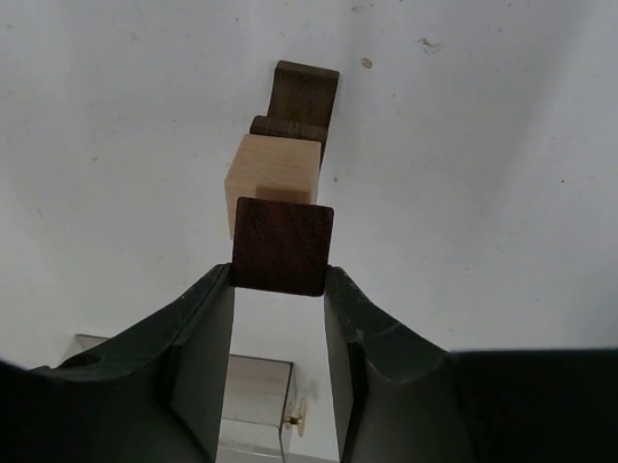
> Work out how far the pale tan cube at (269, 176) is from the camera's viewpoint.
15.4 centimeters
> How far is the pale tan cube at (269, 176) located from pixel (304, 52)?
8.1 centimeters
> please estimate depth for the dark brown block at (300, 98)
20.3 centimeters
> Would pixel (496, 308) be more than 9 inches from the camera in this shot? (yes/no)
yes
